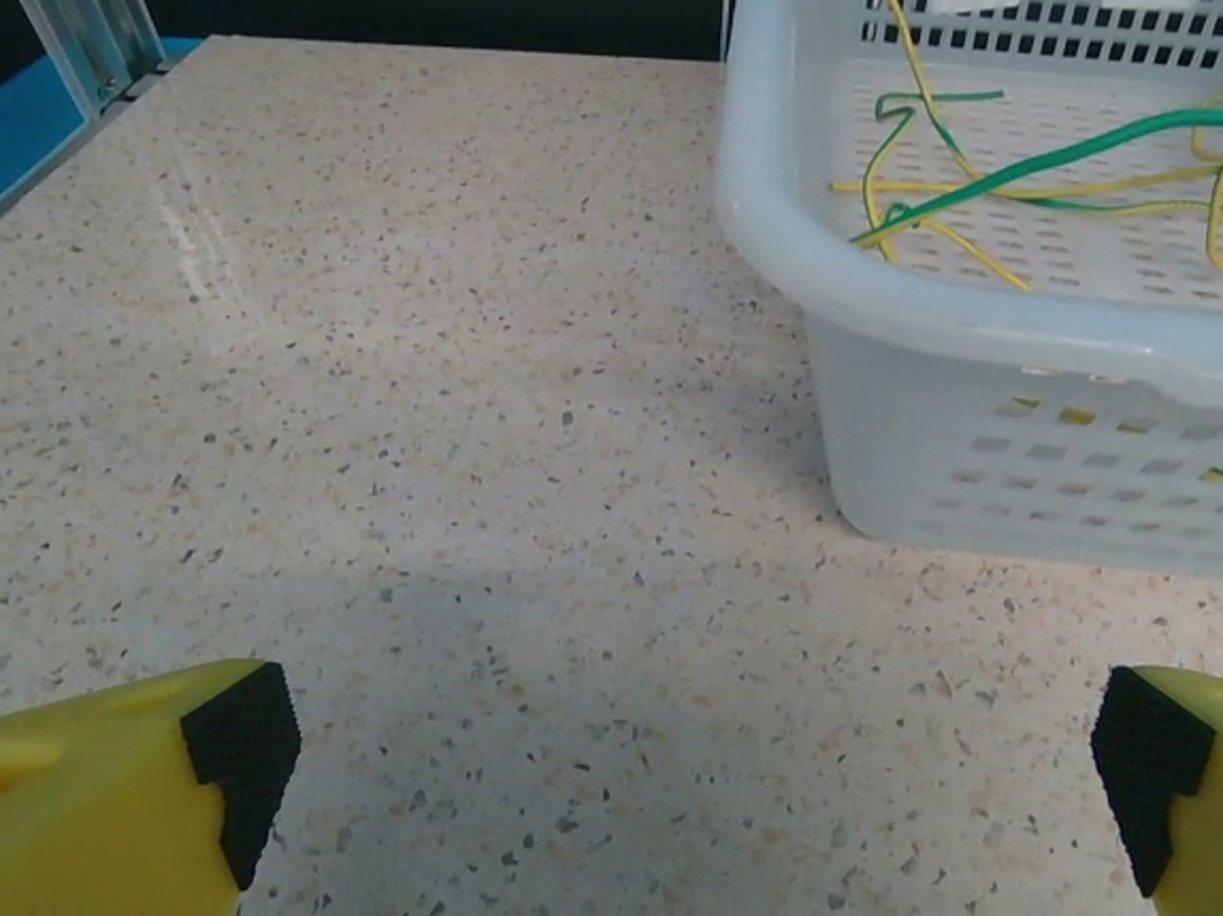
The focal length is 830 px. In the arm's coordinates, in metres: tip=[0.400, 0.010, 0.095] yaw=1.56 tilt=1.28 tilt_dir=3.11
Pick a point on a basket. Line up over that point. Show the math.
Basket: at (1153, 414)
Going straight down, the gripper lands: below the picture
Offset right in the picture ≈ 0.075 m
Offset up in the picture ≈ 0.053 m
Picture right, in the arm's axes = (cos(yaw), sin(yaw)) = (cos(1.56), sin(1.56)) = (0.011, 1.000)
Picture up, in the arm's axes = (-sin(yaw), cos(yaw)) = (-1.000, 0.011)
Move = offset right × picture right + offset up × picture up = 0.075 × (0.011, 1.000) + 0.053 × (-1.000, 0.011) = (-0.052, 0.076) m
Target = tip + move = (0.400, 0.010) + (-0.052, 0.076) = (0.348, 0.086) m
Length of the move = √((-0.052)² + 0.076²) = 0.092 m
Already lined up (within 0.02 m)? 0.092 ≥ 0.02, so no
